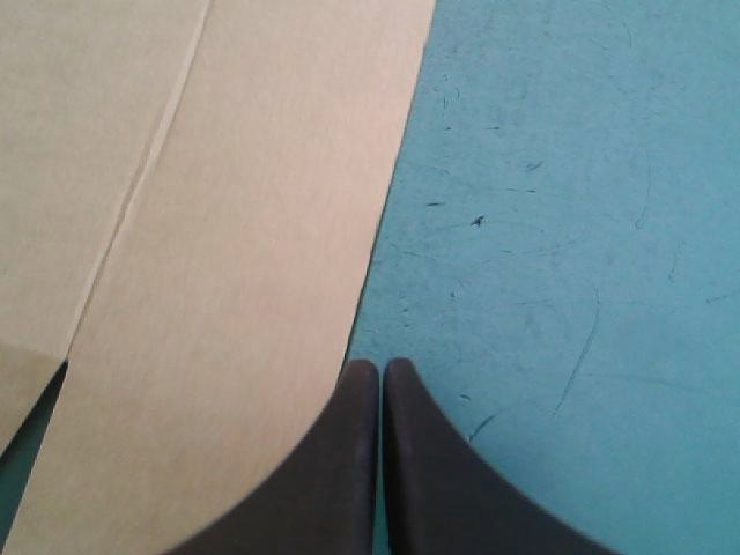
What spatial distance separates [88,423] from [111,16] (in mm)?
169

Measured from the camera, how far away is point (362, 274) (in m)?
0.227

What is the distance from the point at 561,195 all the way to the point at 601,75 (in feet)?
0.190

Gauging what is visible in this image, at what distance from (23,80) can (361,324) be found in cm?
17.5

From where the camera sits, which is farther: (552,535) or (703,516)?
(703,516)

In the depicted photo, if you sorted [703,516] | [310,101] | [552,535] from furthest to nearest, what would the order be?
[310,101], [703,516], [552,535]

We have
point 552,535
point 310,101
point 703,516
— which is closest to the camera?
point 552,535

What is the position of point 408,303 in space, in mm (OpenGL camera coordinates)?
(16, -21, -224)

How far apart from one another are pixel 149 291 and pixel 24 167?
2.98 inches

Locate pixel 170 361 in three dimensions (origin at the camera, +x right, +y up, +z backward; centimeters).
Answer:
(-7.5, -4.2, -21.7)

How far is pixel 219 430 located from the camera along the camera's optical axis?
20.9 cm

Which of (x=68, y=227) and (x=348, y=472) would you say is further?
(x=68, y=227)

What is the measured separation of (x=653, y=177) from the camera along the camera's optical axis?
23.3cm

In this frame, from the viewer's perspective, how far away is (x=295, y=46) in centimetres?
25.2

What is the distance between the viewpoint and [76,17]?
247 millimetres

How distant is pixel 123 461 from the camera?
0.206 meters

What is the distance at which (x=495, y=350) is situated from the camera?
0.717 feet

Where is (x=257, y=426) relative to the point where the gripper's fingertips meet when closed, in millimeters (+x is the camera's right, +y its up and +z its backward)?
(-42, -32, -88)

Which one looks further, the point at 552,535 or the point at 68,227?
the point at 68,227

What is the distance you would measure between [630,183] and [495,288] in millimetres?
71

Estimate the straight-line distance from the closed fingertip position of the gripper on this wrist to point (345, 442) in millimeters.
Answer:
37

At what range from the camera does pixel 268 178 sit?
0.779 ft

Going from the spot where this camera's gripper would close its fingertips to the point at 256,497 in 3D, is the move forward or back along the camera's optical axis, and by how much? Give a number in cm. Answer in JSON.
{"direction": "back", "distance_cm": 5.1}

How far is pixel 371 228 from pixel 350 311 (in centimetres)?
3.5

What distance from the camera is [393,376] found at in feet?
0.356

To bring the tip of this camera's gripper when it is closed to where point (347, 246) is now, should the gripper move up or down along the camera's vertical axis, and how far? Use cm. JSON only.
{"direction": "up", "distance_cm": 3.4}

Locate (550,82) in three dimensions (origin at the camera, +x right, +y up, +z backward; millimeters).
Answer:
(78, 72, -246)
